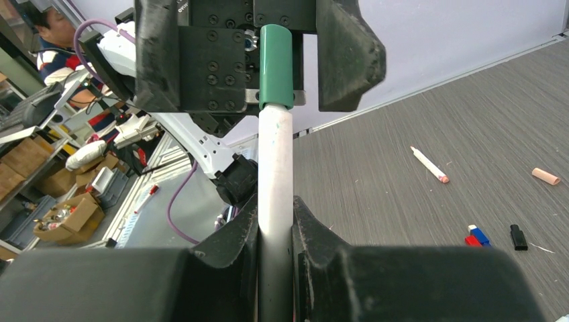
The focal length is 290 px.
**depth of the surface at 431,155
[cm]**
54.3 cm

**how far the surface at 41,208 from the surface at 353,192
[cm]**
428.9 cm

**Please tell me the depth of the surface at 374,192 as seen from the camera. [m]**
0.544 m

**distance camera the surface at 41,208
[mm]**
3519 mm

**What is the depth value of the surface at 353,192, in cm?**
56.7 cm

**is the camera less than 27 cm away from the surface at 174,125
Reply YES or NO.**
NO

